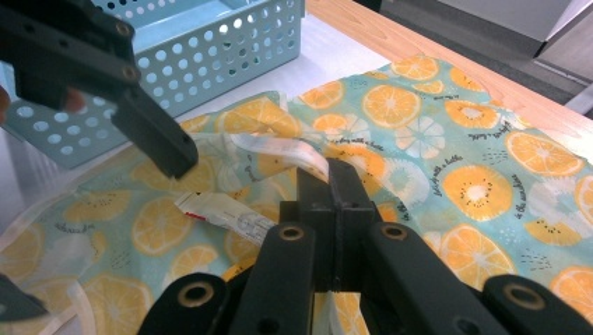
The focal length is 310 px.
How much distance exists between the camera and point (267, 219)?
0.21 metres

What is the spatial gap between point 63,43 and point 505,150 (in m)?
0.29

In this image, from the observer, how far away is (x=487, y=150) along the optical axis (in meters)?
0.25

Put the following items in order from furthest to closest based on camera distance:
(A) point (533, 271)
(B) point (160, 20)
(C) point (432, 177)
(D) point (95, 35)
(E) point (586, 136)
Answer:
(B) point (160, 20) > (E) point (586, 136) > (C) point (432, 177) > (A) point (533, 271) > (D) point (95, 35)

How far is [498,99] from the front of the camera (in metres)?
0.33

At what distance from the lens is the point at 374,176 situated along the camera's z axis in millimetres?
246

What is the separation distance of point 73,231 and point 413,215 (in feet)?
0.84

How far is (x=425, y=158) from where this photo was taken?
0.845 ft

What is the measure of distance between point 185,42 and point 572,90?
1548mm

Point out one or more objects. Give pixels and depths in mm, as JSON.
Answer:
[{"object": "small white sachet", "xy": [227, 215], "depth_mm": 210}]

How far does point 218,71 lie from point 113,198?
0.15 m

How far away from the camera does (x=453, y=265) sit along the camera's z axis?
0.20m

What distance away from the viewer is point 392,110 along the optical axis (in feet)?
0.93

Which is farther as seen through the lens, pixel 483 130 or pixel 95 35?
pixel 483 130

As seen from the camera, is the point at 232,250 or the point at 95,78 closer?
the point at 95,78

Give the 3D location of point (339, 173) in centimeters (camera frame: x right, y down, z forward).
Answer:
(1.5, 0.2, 10.8)

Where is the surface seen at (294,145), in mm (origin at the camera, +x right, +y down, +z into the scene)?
(-1, -8, 119)

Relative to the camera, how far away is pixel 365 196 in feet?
0.29
